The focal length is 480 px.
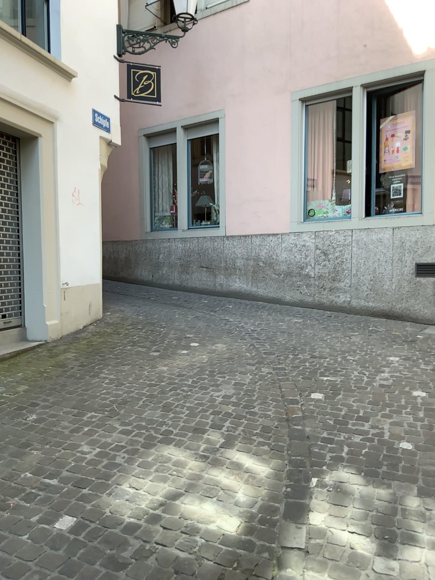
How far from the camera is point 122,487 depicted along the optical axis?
2473 millimetres

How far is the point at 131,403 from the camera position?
11.8ft

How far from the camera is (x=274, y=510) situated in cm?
230

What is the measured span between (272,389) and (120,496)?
1.77 meters

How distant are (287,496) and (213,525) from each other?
1.43 ft

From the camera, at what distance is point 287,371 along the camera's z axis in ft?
14.1

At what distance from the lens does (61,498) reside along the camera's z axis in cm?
237

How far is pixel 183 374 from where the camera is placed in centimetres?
424

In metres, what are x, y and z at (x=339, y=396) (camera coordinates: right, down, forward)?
(0.94, 0.83, 3.70)

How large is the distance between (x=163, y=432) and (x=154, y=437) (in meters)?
0.08

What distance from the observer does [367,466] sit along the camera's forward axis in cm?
266

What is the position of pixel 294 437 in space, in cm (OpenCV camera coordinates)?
(48, 95, 305)

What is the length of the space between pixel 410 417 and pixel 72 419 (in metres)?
2.31

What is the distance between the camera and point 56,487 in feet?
8.09

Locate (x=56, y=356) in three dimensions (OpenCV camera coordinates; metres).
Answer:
(-1.60, 0.67, 4.75)

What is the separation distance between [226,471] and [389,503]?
846mm

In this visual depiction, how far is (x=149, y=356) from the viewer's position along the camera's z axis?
475 centimetres
